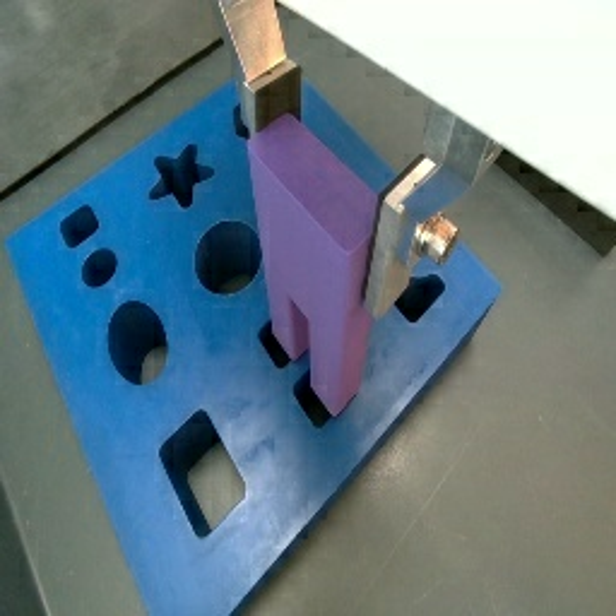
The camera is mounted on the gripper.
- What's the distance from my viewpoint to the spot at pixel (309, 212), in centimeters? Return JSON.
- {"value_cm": 13.1}
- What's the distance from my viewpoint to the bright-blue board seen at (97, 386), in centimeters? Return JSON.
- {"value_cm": 21.0}
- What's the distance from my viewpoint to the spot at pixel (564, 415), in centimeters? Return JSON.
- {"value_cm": 24.8}
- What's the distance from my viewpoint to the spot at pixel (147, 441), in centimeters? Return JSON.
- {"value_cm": 19.8}
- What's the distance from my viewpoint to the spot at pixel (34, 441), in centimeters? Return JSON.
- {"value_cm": 25.0}
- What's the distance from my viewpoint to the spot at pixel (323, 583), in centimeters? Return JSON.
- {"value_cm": 21.6}
